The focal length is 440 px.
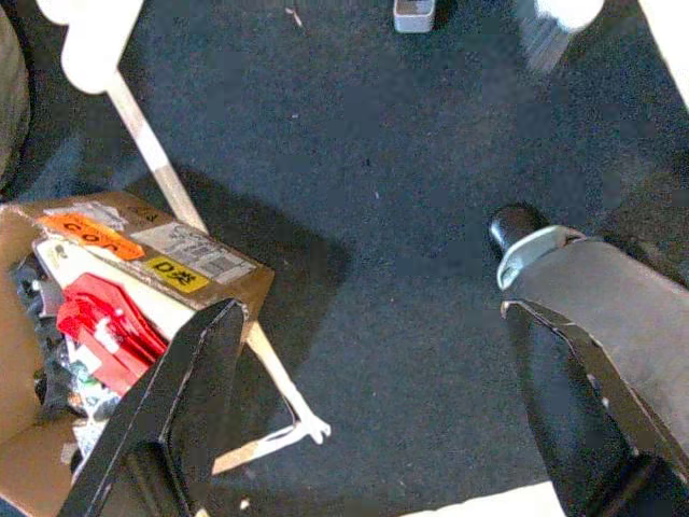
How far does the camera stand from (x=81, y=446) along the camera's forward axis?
678mm

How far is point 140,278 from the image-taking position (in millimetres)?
499

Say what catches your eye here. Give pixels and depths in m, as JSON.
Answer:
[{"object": "open cardboard box", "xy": [103, 355], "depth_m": 0.575}]

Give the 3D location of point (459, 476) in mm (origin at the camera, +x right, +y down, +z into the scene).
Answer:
(169, 322, 648)

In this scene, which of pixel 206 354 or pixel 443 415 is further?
pixel 443 415

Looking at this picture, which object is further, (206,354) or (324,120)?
(324,120)

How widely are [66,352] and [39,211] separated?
0.690ft

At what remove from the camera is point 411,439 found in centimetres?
65.2

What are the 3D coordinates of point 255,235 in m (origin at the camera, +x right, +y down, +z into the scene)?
(-0.132, -0.036, 0.643)

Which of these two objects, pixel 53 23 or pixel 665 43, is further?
pixel 53 23

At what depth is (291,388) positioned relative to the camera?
0.684m

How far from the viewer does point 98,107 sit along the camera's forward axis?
65.8 centimetres

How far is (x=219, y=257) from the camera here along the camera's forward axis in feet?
1.939

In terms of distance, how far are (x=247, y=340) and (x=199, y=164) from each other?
0.275 metres

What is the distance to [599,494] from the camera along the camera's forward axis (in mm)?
75

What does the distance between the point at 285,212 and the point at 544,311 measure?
1.797 feet

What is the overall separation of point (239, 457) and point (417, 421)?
31.8 centimetres

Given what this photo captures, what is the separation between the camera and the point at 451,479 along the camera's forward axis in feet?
2.141
